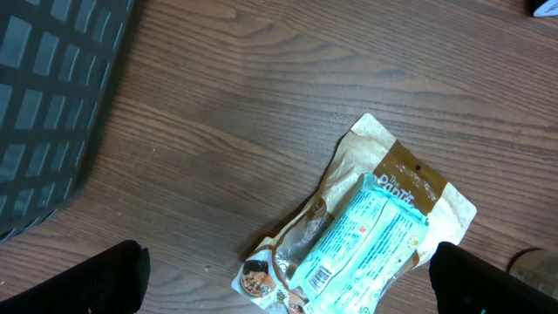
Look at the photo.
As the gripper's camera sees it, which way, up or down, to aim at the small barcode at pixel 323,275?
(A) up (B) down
B
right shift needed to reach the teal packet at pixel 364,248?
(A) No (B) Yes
B
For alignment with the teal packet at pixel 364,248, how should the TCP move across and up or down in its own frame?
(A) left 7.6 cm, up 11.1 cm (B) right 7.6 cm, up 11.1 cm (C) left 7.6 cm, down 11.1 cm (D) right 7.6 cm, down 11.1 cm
D
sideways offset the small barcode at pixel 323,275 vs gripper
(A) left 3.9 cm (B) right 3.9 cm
B
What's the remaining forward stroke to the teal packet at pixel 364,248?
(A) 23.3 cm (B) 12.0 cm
B
